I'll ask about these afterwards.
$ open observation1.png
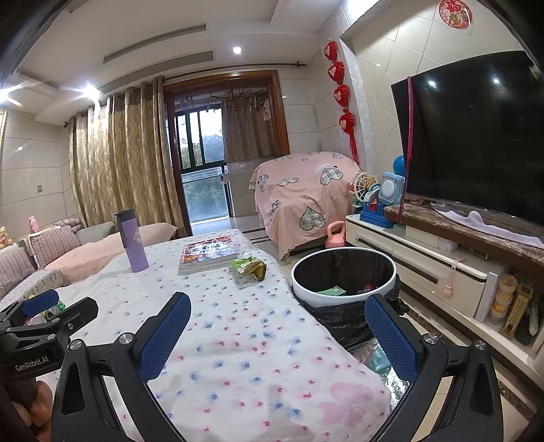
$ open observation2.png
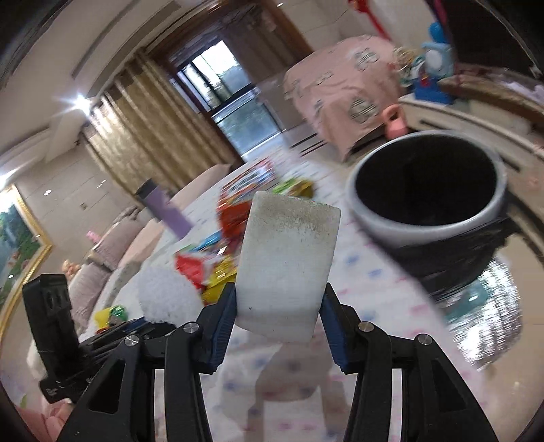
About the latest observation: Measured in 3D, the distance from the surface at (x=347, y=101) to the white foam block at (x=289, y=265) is 140.3 cm.
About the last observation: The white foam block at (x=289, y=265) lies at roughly 10.2 cm from the camera.
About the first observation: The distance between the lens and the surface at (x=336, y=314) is 28.2 cm.
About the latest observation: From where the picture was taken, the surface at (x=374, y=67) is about 91.7 cm away.
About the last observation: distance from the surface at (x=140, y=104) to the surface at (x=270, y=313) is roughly 271.5 cm
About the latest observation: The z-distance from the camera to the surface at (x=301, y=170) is 42.4 cm.
